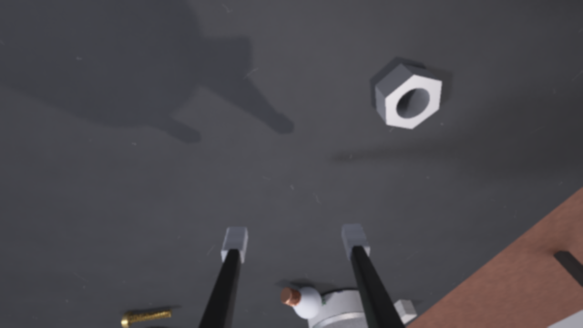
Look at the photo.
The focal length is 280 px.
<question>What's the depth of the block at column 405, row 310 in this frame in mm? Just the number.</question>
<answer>392</answer>
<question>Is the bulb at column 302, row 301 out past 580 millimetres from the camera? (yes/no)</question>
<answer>No</answer>
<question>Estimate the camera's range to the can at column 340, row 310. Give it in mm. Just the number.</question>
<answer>331</answer>
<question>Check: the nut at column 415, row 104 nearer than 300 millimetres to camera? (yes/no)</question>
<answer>Yes</answer>
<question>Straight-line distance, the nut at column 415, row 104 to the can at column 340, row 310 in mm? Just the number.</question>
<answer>260</answer>
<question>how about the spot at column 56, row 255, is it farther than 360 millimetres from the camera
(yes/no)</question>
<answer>No</answer>
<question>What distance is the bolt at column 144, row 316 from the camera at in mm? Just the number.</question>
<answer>311</answer>
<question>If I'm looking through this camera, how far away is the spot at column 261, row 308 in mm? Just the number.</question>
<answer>360</answer>
